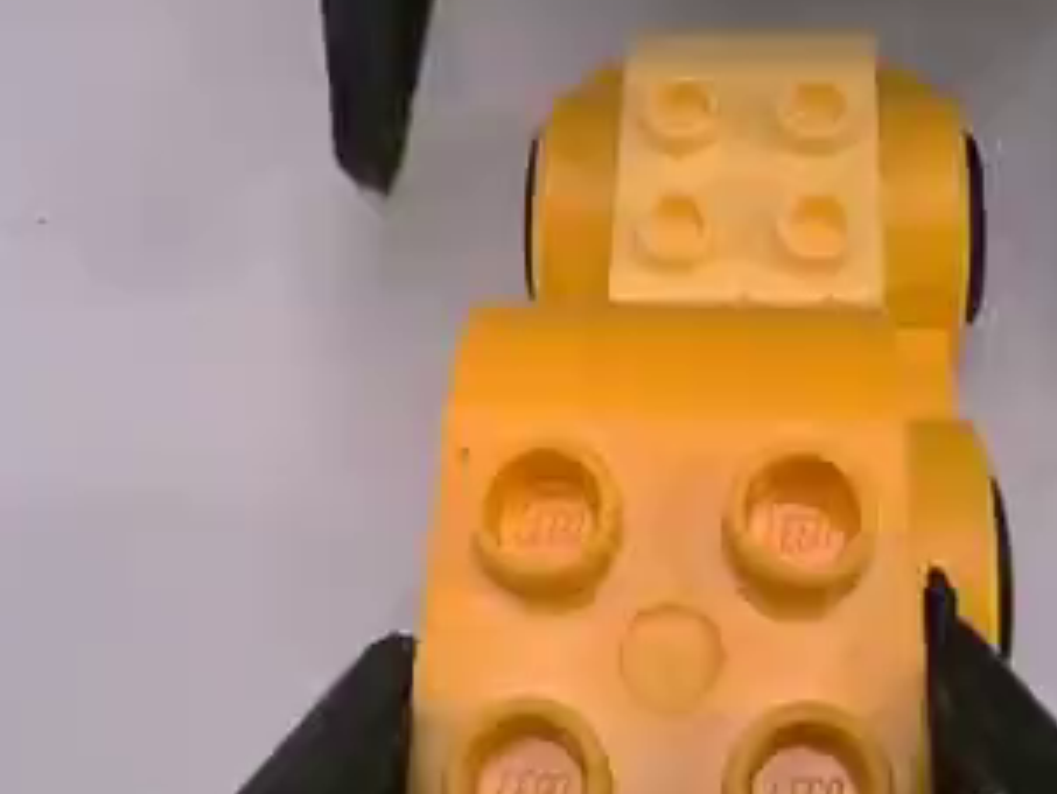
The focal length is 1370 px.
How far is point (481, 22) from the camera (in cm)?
23.0
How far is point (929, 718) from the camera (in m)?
0.083
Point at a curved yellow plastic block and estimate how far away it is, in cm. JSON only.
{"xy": [701, 501], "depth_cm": 9.0}
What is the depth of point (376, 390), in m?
0.196
